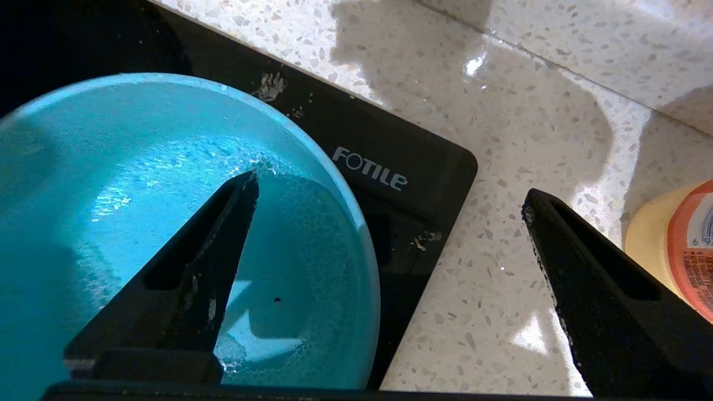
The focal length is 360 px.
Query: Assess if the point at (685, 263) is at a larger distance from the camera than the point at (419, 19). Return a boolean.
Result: false
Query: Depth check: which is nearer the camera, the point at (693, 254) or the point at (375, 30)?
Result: point at (693, 254)
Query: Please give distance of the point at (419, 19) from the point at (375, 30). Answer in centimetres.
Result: 2.2
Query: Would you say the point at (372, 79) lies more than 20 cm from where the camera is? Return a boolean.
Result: false
